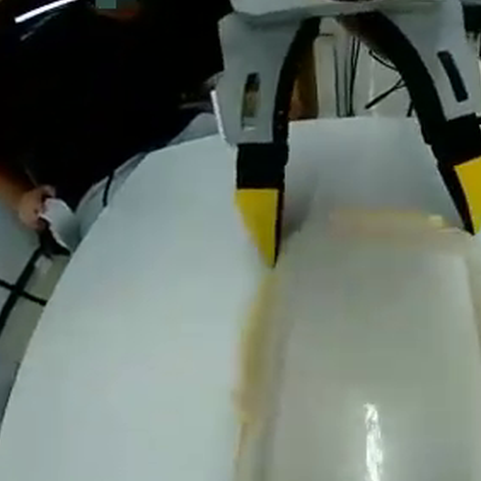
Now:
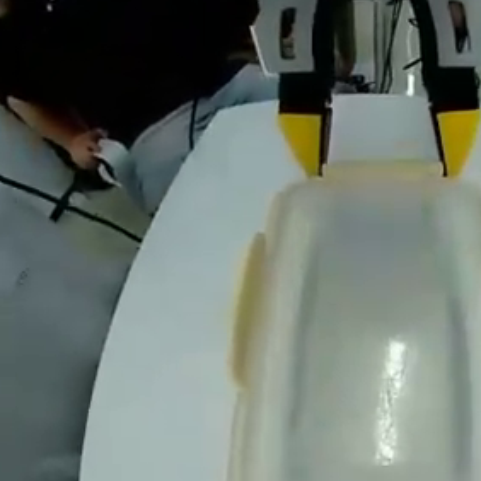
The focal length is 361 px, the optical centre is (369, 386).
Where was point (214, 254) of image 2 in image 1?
[99, 353]
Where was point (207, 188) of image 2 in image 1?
[108, 253]
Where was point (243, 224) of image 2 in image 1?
[139, 303]
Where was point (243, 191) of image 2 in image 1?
[147, 255]
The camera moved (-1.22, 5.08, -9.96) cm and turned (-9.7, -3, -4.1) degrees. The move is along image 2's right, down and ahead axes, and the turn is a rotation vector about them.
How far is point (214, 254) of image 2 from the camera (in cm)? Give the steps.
In image 1: (99, 353)
Lens distortion: too large to triangulate
Depth: about 25.9 cm
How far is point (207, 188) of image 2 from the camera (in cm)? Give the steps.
In image 1: (108, 253)
Lens distortion: too large to triangulate
Depth: about 28.6 cm
